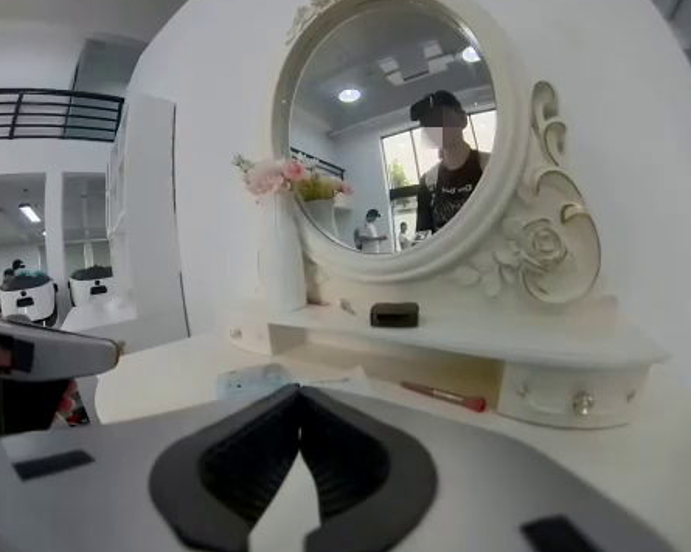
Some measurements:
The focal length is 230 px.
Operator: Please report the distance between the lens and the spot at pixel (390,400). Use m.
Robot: The spot at pixel (390,400) sits about 0.29 meters away.
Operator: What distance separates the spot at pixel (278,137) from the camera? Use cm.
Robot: About 50 centimeters from the camera.
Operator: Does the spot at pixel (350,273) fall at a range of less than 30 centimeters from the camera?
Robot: no
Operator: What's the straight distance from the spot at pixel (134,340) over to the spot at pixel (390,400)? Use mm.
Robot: Roughly 1115 millimeters.
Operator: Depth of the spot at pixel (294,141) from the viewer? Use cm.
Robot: Estimated at 51 centimeters.
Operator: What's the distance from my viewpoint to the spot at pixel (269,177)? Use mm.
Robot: About 401 millimeters.
